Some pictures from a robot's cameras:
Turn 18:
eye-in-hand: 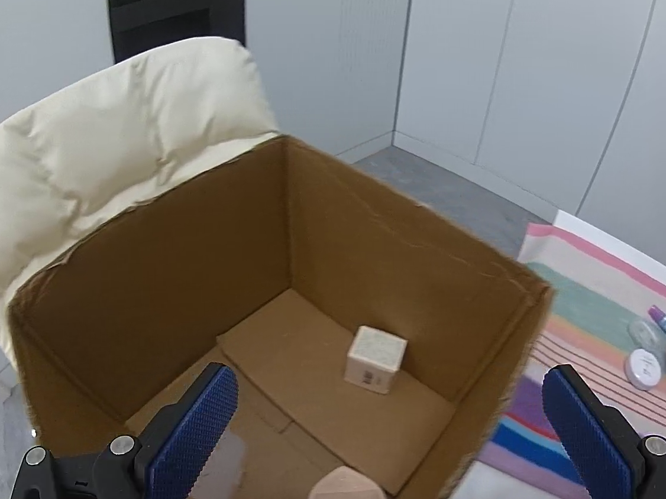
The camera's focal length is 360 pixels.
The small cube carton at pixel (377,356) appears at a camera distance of 14.0 inches.
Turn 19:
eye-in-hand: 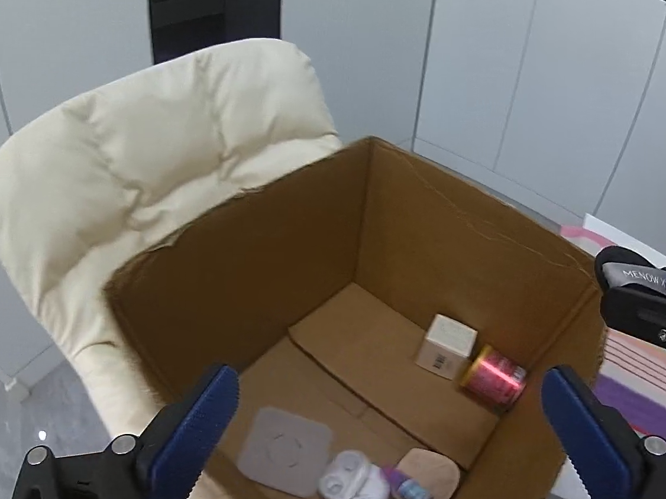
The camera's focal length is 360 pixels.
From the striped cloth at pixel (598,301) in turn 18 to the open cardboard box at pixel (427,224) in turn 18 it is 13.2 inches.
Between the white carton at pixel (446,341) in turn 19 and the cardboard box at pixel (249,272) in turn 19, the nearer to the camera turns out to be the cardboard box.
